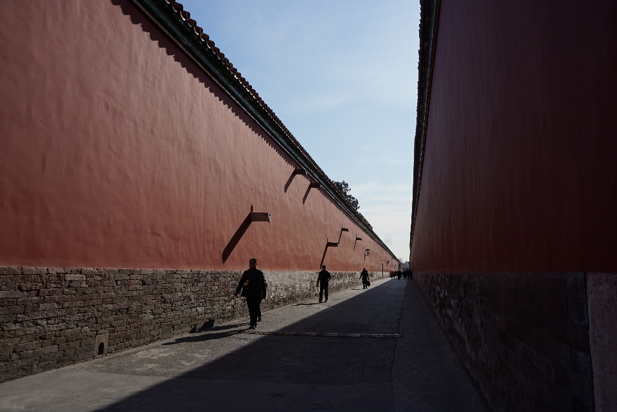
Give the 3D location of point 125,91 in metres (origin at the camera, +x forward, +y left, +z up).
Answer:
(6.88, 2.77, 1.74)

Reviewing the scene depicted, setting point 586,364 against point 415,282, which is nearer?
point 586,364

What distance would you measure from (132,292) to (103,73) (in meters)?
3.17

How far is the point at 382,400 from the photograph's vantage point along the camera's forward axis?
4.16 m

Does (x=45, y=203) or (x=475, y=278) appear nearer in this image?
(x=475, y=278)

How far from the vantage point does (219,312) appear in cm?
934

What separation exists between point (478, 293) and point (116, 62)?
585 centimetres

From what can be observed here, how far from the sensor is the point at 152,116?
7.49m

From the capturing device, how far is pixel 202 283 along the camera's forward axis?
8.73 metres

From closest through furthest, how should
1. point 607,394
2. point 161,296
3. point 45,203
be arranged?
point 607,394 < point 45,203 < point 161,296

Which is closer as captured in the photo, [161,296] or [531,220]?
[531,220]

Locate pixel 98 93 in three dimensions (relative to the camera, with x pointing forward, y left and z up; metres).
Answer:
(6.30, 2.91, 1.56)

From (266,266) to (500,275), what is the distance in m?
9.67

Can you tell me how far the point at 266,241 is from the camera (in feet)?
41.1

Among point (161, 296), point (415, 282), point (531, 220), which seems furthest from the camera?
point (415, 282)

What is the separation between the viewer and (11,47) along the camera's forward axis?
16.6 feet

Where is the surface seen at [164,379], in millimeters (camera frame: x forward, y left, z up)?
(4961, 1574, -1890)

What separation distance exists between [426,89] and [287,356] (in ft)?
25.4

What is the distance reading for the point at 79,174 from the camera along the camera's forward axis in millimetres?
5867

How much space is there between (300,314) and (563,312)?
9832 mm

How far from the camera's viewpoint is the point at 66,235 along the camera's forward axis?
5621 mm

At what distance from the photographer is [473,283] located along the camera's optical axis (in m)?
4.48

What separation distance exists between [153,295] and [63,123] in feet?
9.68
